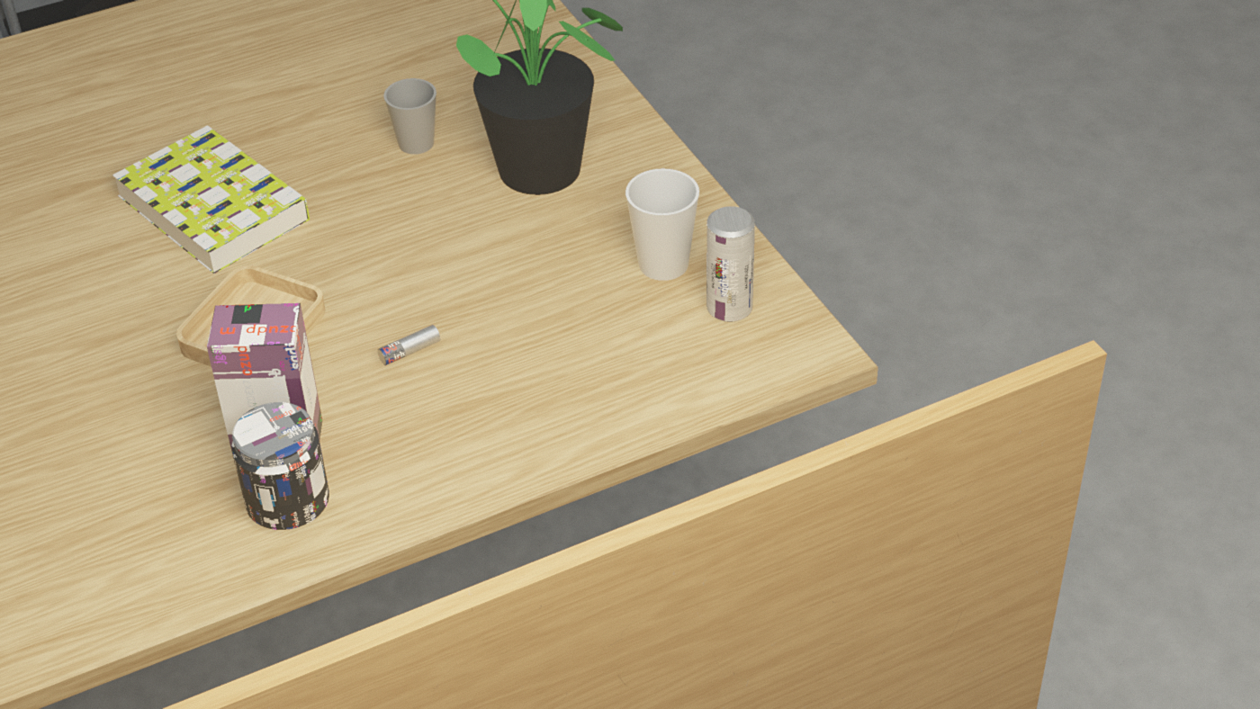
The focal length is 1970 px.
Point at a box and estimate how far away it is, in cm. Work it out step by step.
Position in the image: (261, 360)
Edges: (215, 382), (311, 364)
Size in pixels = sqrt((311 - 215)^2 + (382 - 364)^2) = 98 px
Physical size: about 10.0 cm
Depth = focal length * physical size / size in pixels = 1970 * 10.0 / 98 = 201.0 cm
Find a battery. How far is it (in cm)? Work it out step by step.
Position in the image: (409, 345)
Edges: (380, 357), (437, 332)
Size in pixels = sqrt((437 - 380)^2 + (357 - 332)^2) = 62 px
Physical size: about 7.2 cm
Depth = focal length * physical size / size in pixels = 1970 * 7.2 / 62 = 228.8 cm
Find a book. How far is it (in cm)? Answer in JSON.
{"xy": [211, 199], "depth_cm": 238.5}
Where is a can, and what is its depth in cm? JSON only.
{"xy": [730, 264], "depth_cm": 218.8}
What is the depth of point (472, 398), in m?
2.17
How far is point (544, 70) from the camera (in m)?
2.39
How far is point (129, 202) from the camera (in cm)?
243.4
